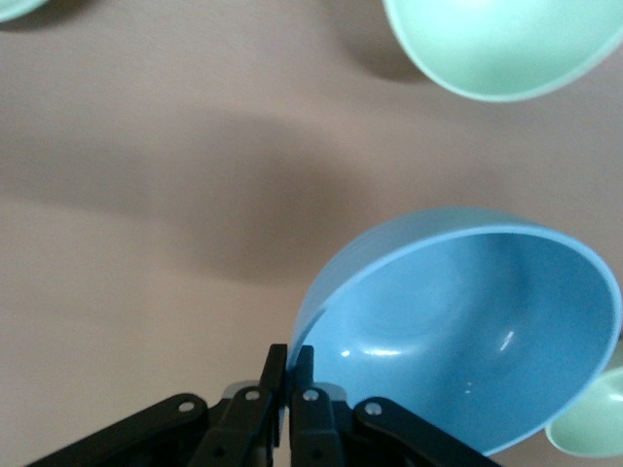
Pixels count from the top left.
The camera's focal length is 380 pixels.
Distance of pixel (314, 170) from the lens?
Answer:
27.8 centimetres
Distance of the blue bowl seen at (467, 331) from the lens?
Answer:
19.2 centimetres
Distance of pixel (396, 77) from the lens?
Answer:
24.8 centimetres
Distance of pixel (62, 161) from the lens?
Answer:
27.1 centimetres
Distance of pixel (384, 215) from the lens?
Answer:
29.8 centimetres
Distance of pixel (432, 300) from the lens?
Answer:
19.1 centimetres
